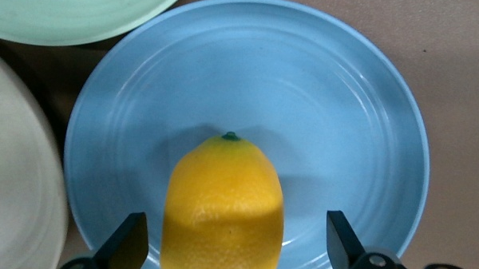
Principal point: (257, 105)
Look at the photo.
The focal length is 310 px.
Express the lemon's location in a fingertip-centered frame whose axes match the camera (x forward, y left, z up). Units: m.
(-0.038, 0.004, 0.007)
